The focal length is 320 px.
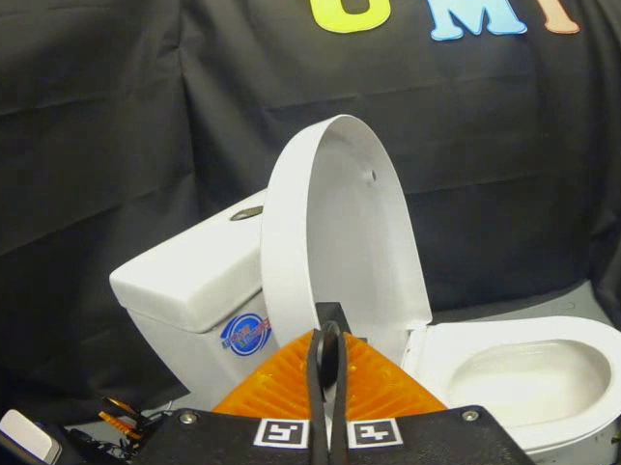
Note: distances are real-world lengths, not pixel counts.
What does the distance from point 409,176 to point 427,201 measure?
11.3 centimetres

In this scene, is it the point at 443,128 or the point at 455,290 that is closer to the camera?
the point at 443,128

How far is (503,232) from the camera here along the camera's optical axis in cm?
96.4

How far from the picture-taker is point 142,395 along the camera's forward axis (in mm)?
699

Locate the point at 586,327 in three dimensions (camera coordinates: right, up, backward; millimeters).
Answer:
(432, -192, -339)

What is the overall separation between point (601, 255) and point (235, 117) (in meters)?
1.52

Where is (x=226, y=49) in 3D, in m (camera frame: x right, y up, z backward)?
(-0.312, 0.721, -0.906)

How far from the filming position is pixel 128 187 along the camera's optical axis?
32.34 inches

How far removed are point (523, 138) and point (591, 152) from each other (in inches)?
12.33

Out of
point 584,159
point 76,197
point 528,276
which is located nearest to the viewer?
point 76,197

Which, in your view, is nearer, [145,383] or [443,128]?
[145,383]

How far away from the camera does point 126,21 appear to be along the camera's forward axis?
697mm

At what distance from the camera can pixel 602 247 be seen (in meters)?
0.84

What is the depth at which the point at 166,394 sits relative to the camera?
764 mm

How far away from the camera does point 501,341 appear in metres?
0.41

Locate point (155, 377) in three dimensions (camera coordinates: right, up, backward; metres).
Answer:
(-0.458, -0.493, -0.751)

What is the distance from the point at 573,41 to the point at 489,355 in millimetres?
1265

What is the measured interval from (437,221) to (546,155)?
483mm

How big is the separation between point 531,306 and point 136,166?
1431 millimetres

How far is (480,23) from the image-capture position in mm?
750

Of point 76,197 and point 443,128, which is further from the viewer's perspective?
point 443,128

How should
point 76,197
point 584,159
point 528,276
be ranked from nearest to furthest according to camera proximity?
point 76,197, point 584,159, point 528,276

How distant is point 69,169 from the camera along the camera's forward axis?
25.91 inches
